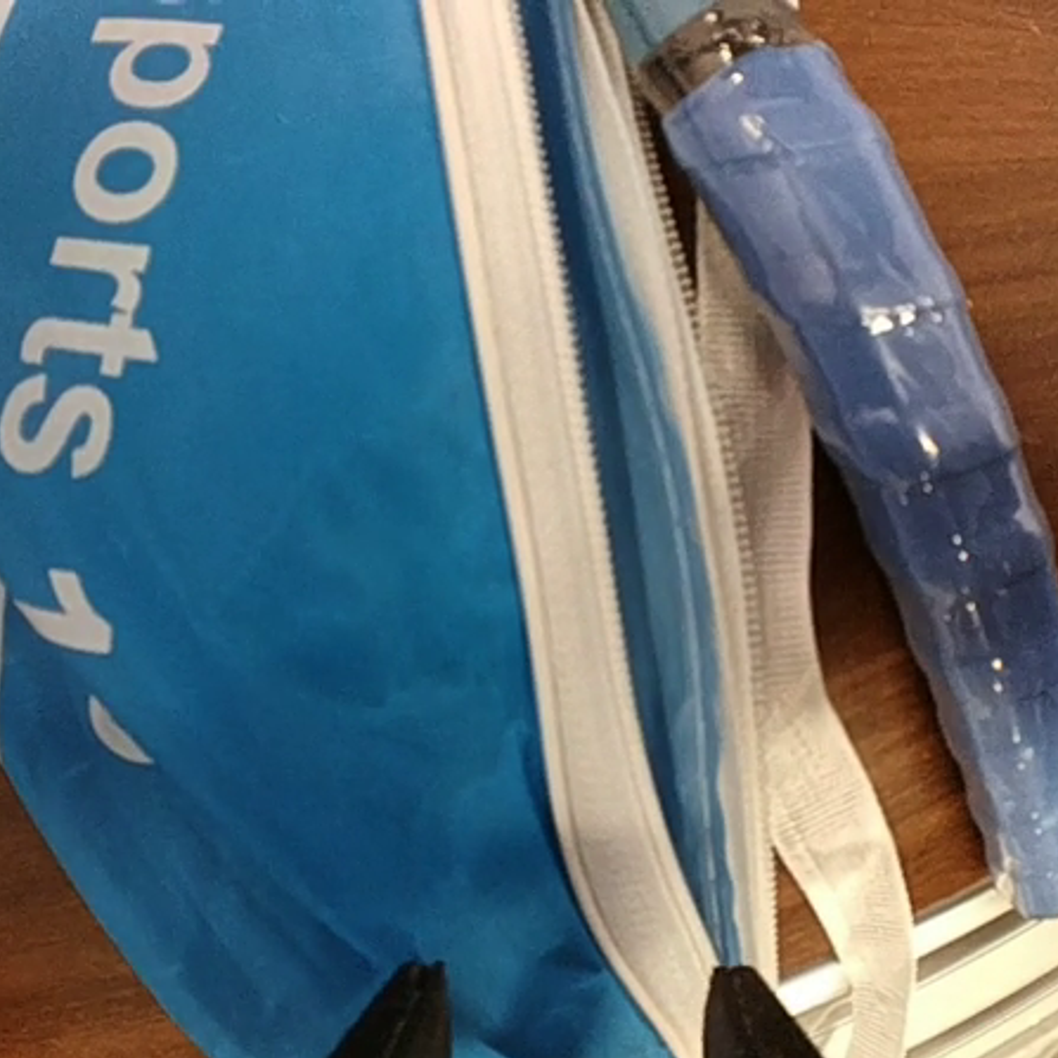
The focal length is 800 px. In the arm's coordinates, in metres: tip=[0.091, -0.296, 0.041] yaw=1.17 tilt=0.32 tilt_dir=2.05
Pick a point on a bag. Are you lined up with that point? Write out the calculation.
Bag: at (351, 502)
Where the gripper would land: (535, 876)
Error right in the image ≈ -0.025 m
Error up in the image ≈ 0.063 m
Image right, in the arm's axes = (cos(yaw), sin(yaw)) = (cos(1.17), sin(1.17)) = (0.390, 0.921)
Image up, in the arm's axes = (-sin(yaw), cos(yaw)) = (-0.921, 0.390)
Move = error right × image right + error up × image up = -0.025 × (0.390, 0.921) + 0.063 × (-0.921, 0.390) = (-0.068, 0.002) m
Goal = tip + move = (0.091, -0.296) + (-0.068, 0.002) = (0.023, -0.294) m
Length of the move = √((-0.068)² + 0.002²) = 0.068 m
Lined up (within 0.02 m)? 0.068 ≥ 0.02, so no
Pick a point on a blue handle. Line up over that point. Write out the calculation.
Blue handle: at (789, 159)
Where the gripper would land: (535, 876)
Error right in the image ≈ 0.025 m
Error up in the image ≈ 0.104 m
Image right, in the arm's axes = (cos(yaw), sin(yaw)) = (cos(1.17), sin(1.17)) = (0.390, 0.921)
Image up, in the arm's axes = (-sin(yaw), cos(yaw)) = (-0.921, 0.390)
Move = error right × image right + error up × image up = 0.025 × (0.390, 0.921) + 0.104 × (-0.921, 0.390) = (-0.086, 0.064) m
Goal = tip + move = (0.091, -0.296) + (-0.086, 0.064) = (0.005, -0.232) m
Length of the move = √((-0.086)² + 0.064²) = 0.107 m
Already lined up (within 0.02 m)? 0.107 ≥ 0.02, so no
